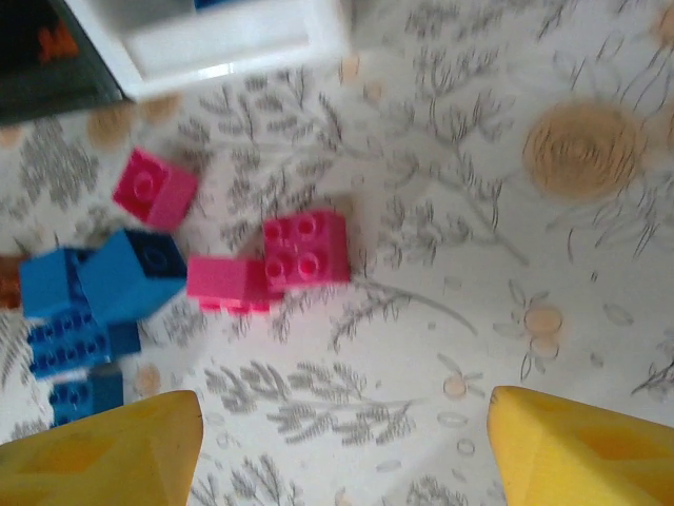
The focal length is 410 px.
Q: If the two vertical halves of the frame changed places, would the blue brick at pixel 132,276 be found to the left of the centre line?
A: no
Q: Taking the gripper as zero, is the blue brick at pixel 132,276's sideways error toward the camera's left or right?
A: left
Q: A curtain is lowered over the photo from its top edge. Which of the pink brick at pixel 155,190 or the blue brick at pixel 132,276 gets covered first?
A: the pink brick
